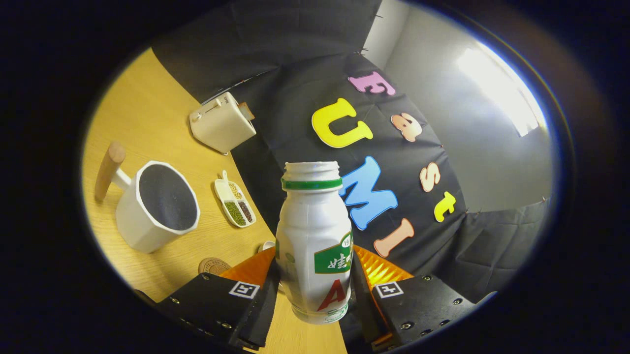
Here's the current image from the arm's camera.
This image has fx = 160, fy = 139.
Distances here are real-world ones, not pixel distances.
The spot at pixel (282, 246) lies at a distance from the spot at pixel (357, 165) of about 82.7 centimeters.
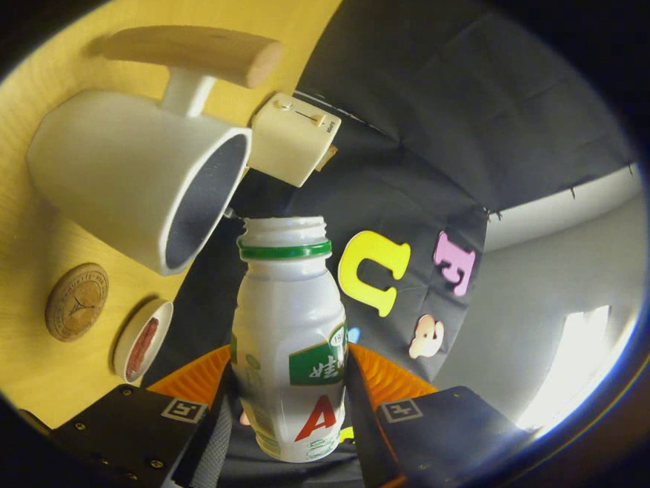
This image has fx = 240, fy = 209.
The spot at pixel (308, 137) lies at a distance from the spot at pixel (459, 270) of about 125.0 centimeters.
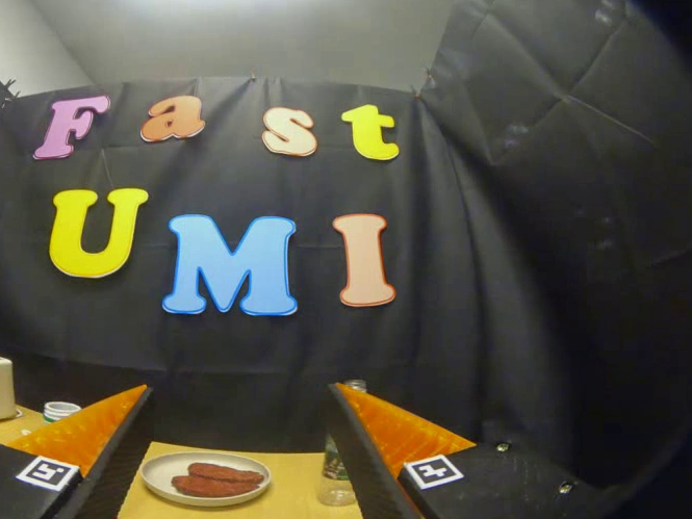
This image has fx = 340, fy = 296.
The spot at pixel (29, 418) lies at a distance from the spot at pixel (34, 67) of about 235.8 centimeters.
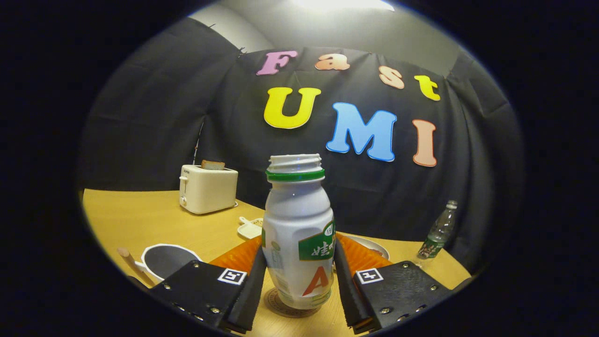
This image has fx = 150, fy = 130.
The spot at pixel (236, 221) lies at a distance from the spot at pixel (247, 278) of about 43.6 centimeters.
